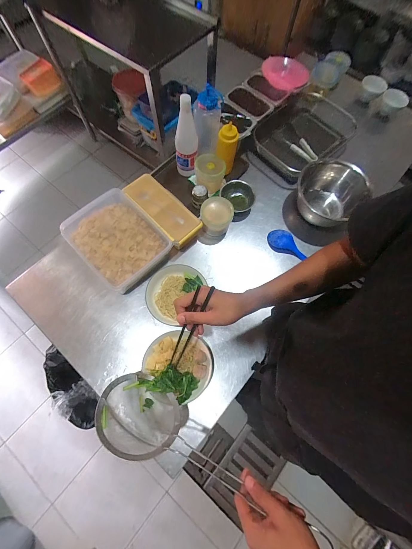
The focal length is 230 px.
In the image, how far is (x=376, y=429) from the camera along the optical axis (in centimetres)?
36.1

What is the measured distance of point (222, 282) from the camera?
2.415 ft

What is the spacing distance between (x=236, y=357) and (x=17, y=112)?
1.679 m

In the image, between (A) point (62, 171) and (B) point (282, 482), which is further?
(A) point (62, 171)

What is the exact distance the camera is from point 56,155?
156.2cm

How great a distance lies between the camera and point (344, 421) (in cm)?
38.3

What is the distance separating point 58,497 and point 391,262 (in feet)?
5.626

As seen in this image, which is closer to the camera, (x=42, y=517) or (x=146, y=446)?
(x=146, y=446)

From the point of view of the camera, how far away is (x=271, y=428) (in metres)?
0.517

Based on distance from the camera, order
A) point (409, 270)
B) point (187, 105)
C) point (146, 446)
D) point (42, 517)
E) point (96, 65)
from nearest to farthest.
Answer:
point (409, 270) < point (146, 446) < point (187, 105) < point (42, 517) < point (96, 65)

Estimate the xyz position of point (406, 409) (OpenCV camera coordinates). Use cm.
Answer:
(30.9, 20.8, 35.9)

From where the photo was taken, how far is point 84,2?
1.056 meters

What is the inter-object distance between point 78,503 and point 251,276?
1458 millimetres

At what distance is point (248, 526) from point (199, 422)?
258 mm

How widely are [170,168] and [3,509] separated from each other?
1712 mm

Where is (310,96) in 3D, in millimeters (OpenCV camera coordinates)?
(421, -715, 933)

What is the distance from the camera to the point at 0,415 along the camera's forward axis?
1235 millimetres

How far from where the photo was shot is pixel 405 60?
132.8cm

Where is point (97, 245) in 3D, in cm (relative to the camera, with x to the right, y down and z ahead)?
(-31.2, -8.2, 67.1)

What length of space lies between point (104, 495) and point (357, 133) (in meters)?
2.110

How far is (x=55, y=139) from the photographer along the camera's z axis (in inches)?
60.96

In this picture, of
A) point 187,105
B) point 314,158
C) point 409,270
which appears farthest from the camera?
point 314,158
